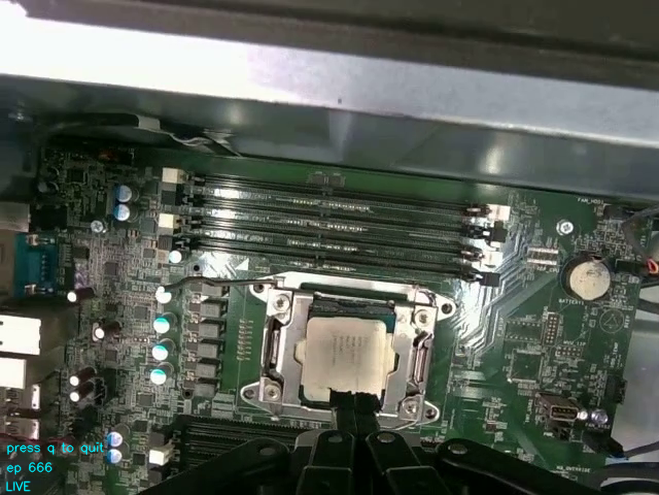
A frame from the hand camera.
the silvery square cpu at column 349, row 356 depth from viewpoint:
20.2 cm.
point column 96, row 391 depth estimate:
20.3 cm.
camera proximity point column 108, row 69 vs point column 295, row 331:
Point column 108, row 69.
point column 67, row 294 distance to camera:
20.8 cm.
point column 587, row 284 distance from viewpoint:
20.0 cm.
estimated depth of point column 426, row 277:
20.5 cm.
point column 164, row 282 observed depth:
20.8 cm.
